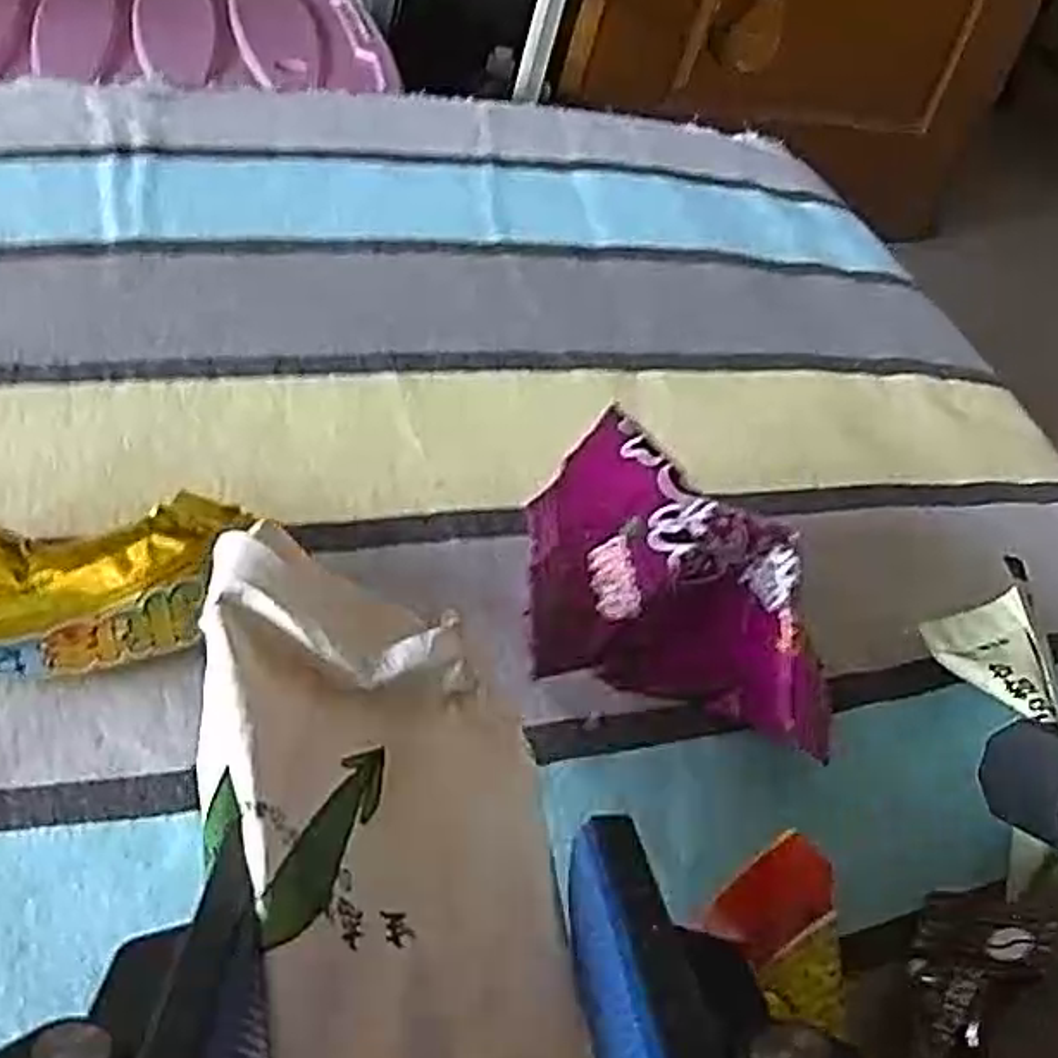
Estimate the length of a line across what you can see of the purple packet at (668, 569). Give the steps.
Actual span ~ 4.9 cm
Opposite edges: (526, 528), (802, 609)
Span in pixels = sqrt((802 - 526)**2 + (609 - 528)**2) = 288 px
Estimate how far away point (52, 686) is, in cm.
16.7
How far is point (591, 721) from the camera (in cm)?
18.4
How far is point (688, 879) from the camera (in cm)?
16.6
